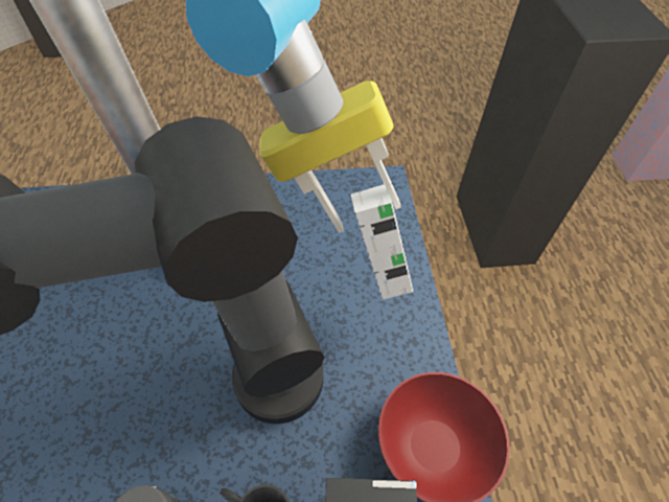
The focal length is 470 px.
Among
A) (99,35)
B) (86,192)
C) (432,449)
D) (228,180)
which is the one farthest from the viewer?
(432,449)

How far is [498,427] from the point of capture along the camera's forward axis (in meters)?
0.651

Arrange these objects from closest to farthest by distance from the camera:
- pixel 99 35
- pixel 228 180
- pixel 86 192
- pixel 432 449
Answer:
pixel 228 180 → pixel 86 192 → pixel 99 35 → pixel 432 449

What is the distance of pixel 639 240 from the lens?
209.5 centimetres

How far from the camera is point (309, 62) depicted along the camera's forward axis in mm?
432

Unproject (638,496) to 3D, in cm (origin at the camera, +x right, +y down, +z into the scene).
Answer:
(96.5, 77.9, 147.9)

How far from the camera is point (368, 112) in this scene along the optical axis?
1.535 feet

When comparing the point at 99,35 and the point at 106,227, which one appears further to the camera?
the point at 99,35

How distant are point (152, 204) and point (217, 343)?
0.461 meters

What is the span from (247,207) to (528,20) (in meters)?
1.468

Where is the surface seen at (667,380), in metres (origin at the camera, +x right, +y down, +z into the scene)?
(1.222, 0.474, 1.708)

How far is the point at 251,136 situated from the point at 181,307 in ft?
5.963

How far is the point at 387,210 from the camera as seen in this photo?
1.860ft

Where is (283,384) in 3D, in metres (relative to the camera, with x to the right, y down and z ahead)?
(-0.066, 0.174, 0.607)

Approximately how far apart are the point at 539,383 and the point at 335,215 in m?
1.443

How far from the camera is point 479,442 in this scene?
2.200ft

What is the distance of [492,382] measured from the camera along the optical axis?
1695 millimetres

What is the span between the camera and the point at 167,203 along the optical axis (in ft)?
1.133

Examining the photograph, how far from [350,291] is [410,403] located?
22.7cm

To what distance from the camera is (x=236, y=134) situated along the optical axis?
1.331ft

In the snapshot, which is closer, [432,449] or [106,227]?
[106,227]

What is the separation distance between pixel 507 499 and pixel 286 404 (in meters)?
1.144

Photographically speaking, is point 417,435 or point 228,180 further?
point 417,435
